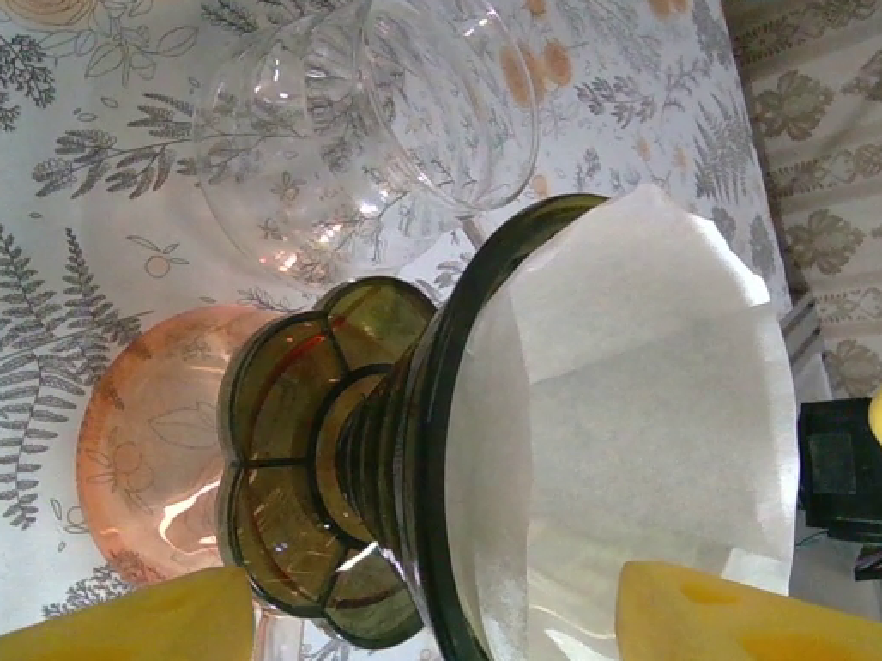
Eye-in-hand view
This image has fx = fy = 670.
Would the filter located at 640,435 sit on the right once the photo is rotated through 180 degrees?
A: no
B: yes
A
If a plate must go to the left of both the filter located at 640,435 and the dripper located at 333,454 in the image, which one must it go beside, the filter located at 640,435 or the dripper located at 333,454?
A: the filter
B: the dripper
B
